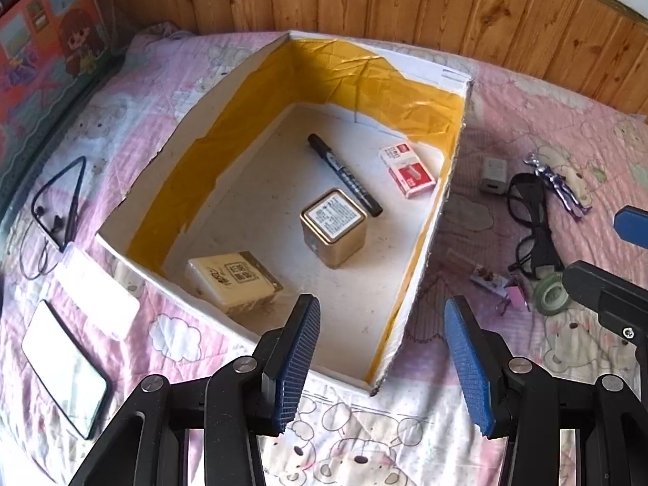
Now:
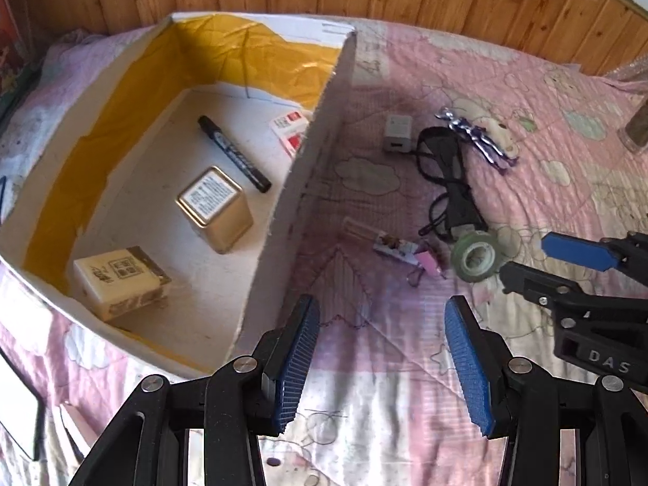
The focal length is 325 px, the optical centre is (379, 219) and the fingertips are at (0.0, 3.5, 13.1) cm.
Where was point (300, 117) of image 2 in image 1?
[409, 150]
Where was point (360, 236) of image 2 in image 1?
[459, 267]
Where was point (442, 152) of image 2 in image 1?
[531, 197]
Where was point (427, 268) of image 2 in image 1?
[512, 300]
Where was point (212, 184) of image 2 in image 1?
[336, 206]
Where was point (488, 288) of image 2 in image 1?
[558, 322]
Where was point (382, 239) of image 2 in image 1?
[479, 271]
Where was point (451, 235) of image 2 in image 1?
[535, 274]
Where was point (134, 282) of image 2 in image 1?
[251, 287]
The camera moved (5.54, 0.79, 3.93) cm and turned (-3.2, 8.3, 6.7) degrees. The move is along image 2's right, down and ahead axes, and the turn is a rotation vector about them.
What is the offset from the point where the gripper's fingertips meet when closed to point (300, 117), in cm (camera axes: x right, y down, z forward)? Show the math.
Match in image 1: (409, 150)
Lens distortion: too large to triangulate
Depth ≈ 33.1 cm
Right of the camera ≈ -8.5 cm
Down from the camera ≈ -10.9 cm
Offset = (right, down, depth) - fingertips = (-8.5, -10.9, 33.1) - (0.0, 3.5, 13.1) = (-8.5, -14.4, 20.0) cm
Would closing now pinch that exact spot? no
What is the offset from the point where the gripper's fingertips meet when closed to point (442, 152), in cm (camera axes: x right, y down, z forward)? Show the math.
Match in image 1: (531, 197)
Lens distortion: too large to triangulate
Depth ≈ 33.4 cm
Right of the camera ≈ 6.6 cm
Down from the camera ≈ -7.1 cm
Offset = (right, down, depth) - fingertips = (6.6, -7.1, 33.4) - (0.0, 3.5, 13.1) = (6.6, -10.6, 20.3) cm
Would closing now pinch that exact spot? no
